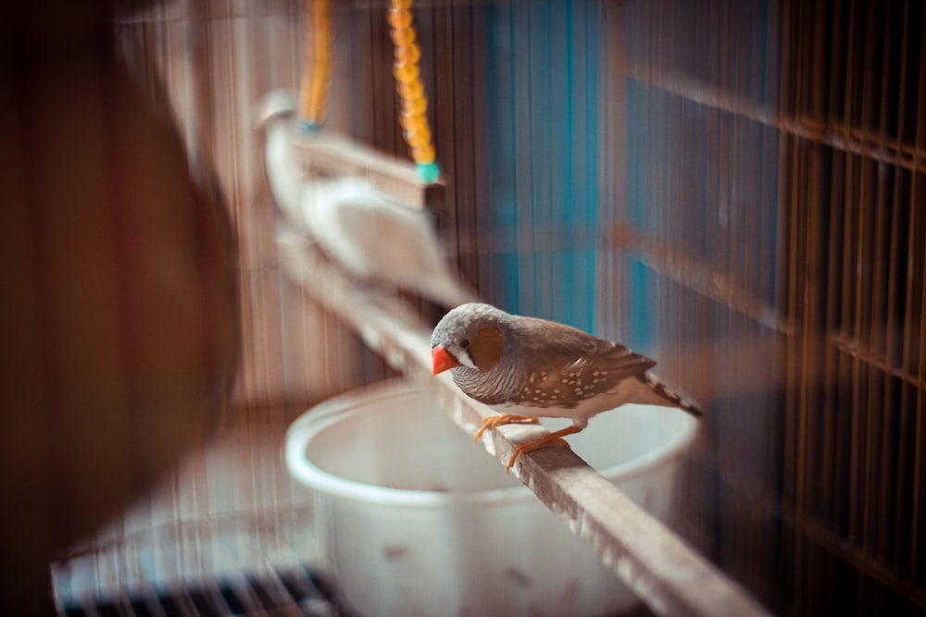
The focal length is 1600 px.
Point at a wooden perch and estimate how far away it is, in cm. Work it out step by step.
Position in the image: (367, 167)
Endpoints: (293, 138), (443, 197)
Apparent size = √((443 − 293)² + (197 − 138)²) = 161 px
Physical size ≈ 7.1 cm
Depth = focal length × physical size ÷ apparent size = 1600 × 7.1 ÷ 161 = 70.6 cm
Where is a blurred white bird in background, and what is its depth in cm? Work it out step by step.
Position in the image: (356, 218)
Endpoints: (259, 118), (456, 305)
Apparent size = √((456 − 259)² + (305 − 118)²) = 272 px
Physical size ≈ 13.5 cm
Depth = focal length × physical size ÷ apparent size = 1600 × 13.5 ÷ 272 = 79.4 cm
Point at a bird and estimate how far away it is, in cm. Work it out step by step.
Position in the image: (542, 371)
Endpoints: (431, 345), (699, 410)
Apparent size = √((699 − 431)² + (410 − 345)²) = 276 px
Physical size ≈ 8.8 cm
Depth = focal length × physical size ÷ apparent size = 1600 × 8.8 ÷ 276 = 51.0 cm
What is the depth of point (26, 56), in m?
0.415
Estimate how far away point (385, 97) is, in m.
1.001
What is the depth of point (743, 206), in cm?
81.9
